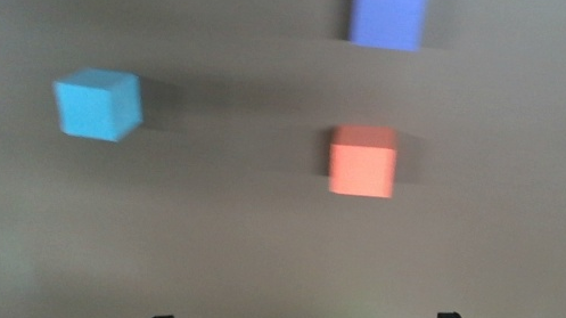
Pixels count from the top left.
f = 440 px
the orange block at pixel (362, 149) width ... 7cm
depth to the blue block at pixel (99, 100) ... 47cm
